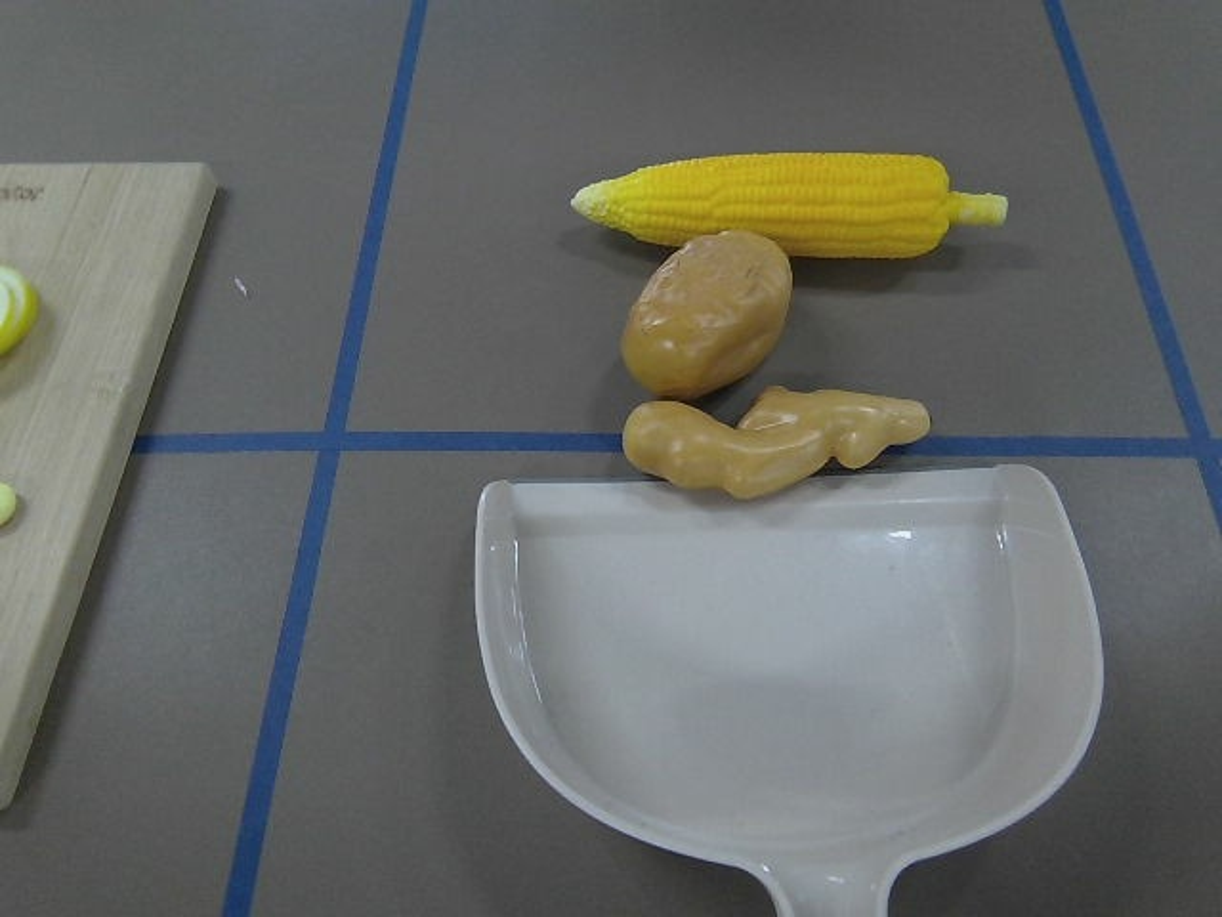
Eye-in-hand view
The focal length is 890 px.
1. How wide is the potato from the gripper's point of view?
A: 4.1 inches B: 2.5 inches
B
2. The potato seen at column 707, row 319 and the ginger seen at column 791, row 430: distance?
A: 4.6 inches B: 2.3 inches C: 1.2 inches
B
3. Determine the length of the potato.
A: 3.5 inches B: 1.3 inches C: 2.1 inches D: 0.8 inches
A
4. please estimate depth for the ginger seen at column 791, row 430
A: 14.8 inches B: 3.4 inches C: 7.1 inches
A
